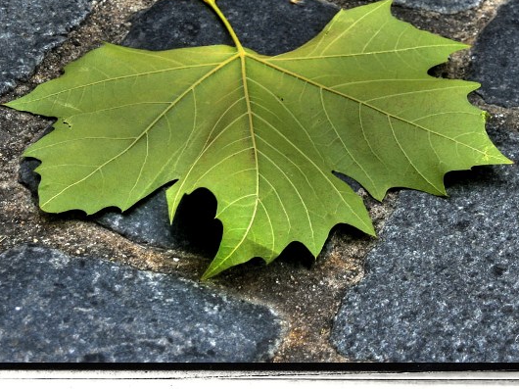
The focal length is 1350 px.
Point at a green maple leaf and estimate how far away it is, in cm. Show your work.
Location: (259, 129)
Edge pixels: (27, 149), (482, 114)
Apparent size = √((482 − 27)² + (149 − 114)²) = 456 px
True size ≈ 15.1 cm
Depth = focal length × true size / apparent size = 1350 × 15.1 / 456 = 44.7 cm
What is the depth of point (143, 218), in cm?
44.1
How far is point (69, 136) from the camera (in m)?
0.446
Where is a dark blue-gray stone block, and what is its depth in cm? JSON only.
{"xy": [87, 316], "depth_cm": 41.6}
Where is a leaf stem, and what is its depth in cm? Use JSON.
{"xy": [212, 3], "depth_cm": 51.4}
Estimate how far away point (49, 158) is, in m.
0.442
